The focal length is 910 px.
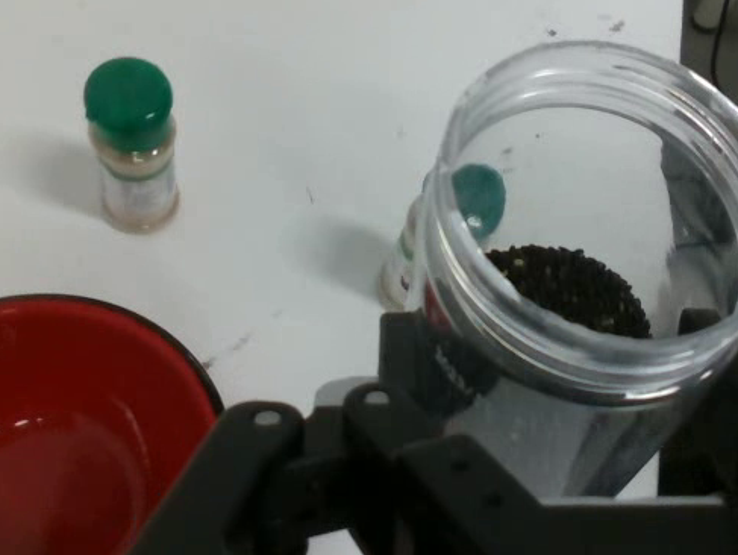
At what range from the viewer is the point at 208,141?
50.6cm

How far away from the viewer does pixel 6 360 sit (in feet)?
1.316

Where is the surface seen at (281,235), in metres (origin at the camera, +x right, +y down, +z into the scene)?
(-0.047, -0.022, 0.489)

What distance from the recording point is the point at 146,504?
0.414 m

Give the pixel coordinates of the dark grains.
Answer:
[570, 287]

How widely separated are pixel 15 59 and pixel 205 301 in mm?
175

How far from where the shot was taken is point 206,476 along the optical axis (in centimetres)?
12.6

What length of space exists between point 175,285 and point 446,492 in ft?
1.226

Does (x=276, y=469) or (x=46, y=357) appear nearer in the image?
(x=276, y=469)

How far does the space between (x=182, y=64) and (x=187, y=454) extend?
23.7cm

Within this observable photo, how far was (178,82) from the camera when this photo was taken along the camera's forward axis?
519 millimetres

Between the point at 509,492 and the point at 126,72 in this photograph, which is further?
the point at 126,72

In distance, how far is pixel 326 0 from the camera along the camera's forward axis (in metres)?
0.561

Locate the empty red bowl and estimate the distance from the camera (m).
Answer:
[47,452], 0.417 m

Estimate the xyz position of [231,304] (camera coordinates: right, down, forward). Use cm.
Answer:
(-7.0, 1.3, 46.9)

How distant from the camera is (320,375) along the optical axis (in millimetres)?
461

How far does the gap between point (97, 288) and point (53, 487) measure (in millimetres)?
99

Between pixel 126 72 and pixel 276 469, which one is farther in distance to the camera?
pixel 126 72

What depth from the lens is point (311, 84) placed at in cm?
53.3
